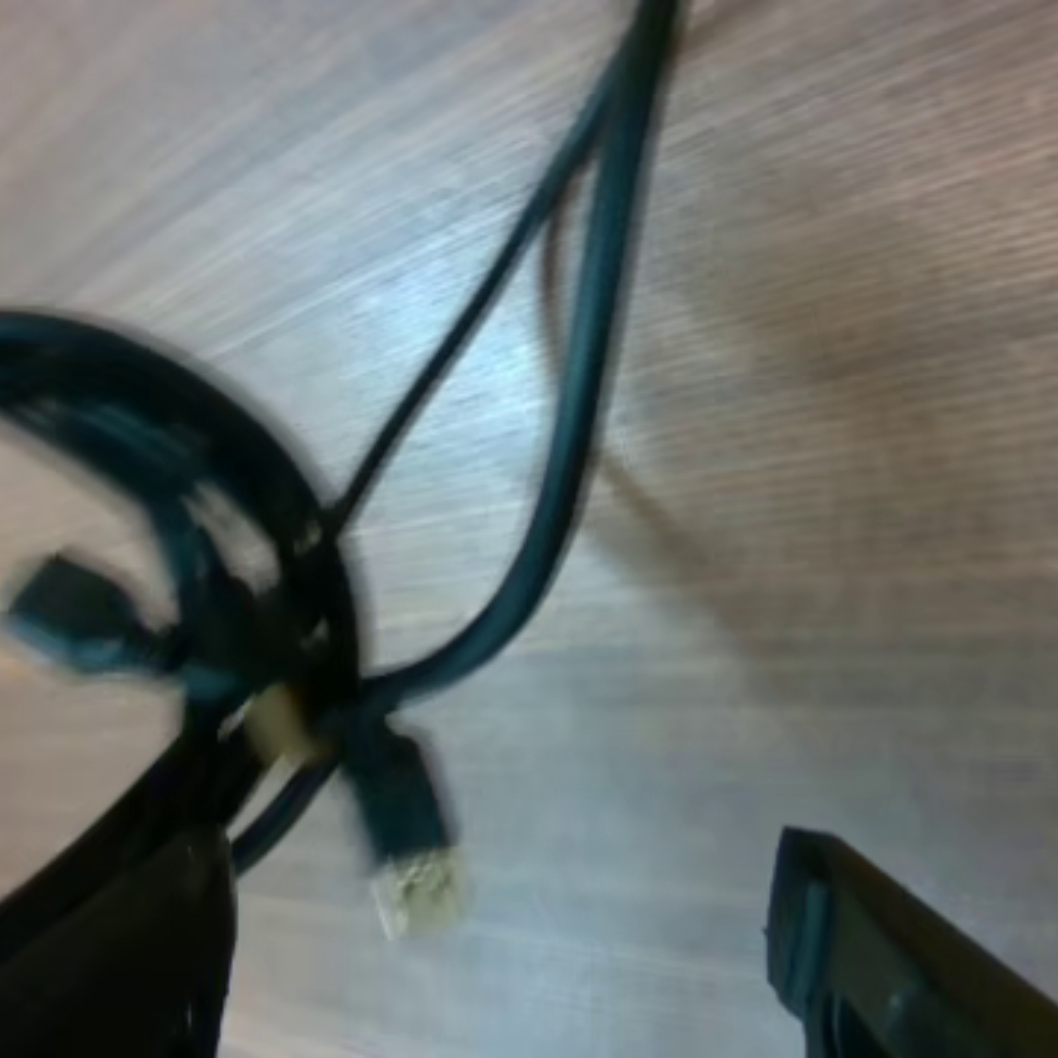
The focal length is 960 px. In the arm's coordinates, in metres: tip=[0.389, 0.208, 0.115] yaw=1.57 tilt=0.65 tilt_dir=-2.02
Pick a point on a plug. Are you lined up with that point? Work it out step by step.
Plug: at (380, 753)
Going straight down, the gripper lands at: (864, 614)
Offset right in the picture: about -0.048 m
Offset up in the picture: about -0.010 m
Picture right, in the arm's axes = (cos(yaw), sin(yaw)) = (cos(1.57), sin(1.57)) = (0.001, 1.000)
Picture up, in the arm's axes = (-sin(yaw), cos(yaw)) = (-1.000, 0.001)
Move = offset right * picture right + offset up * picture up = -0.048 * (0.001, 1.000) + (-0.010) * (-1.000, 0.001) = (0.010, -0.048) m
Target = tip + move = (0.389, 0.208) + (0.010, -0.048) = (0.399, 0.160) m
Length of the move = sqrt(0.010^2 + (-0.048)^2) = 0.049 m
Lined up (within 0.02 m)? 0.049 >= 0.02, so no
